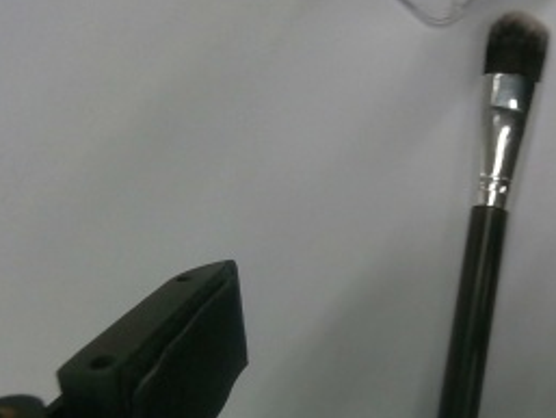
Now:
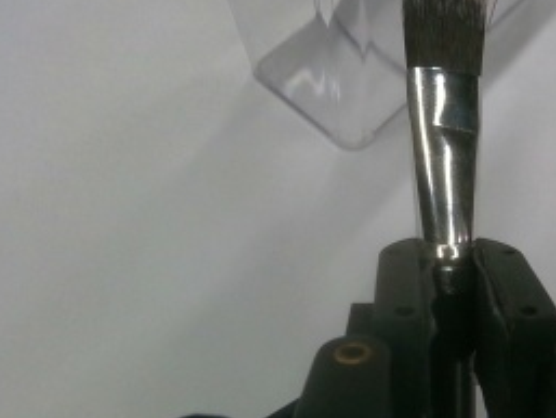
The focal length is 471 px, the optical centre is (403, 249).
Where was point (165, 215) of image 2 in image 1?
[246, 99]
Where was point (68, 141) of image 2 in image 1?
[144, 20]
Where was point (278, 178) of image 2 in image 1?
[358, 59]
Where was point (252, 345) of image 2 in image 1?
[337, 231]
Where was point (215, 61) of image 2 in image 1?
out of view
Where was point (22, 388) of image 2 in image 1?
[134, 263]
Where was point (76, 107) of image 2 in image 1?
out of view
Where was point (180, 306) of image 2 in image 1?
[267, 191]
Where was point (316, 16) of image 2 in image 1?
out of view
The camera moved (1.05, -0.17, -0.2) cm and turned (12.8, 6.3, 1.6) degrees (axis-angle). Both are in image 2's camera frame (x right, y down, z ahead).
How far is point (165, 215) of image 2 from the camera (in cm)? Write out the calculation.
Match in image 1: (246, 99)
Lens distortion: small
Without the rotation = (246, 99) rotated by (-12.8, -6.3, -1.6) degrees = (192, 210)
Shift in x = 192 - 165 = 27 px
Pixels from centre = 192 - 403 = -211 px
Depth = (focal length * move right - pixels from centre * move ahead) / shift = (471 * 1.05 - (-211) * (-0.2)) / 27 = (494.55 - 42.2) / 27 = 452.35 / 27 = 16.8 cm
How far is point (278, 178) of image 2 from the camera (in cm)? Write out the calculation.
Match in image 1: (358, 59)
Lens distortion: small
Without the rotation = (358, 59) rotated by (-12.8, -6.3, -1.6) degrees = (306, 173)
Shift in x = 306 - 278 = 28 px
Pixels from centre = 306 - 403 = -97 px
Depth = (focal length * move right - pixels from centre * move ahead) / shift = (471 * 1.05 - (-97) * (-0.2)) / 28 = (494.55 - 19.4) / 28 = 475.15 / 28 = 17.0 cm
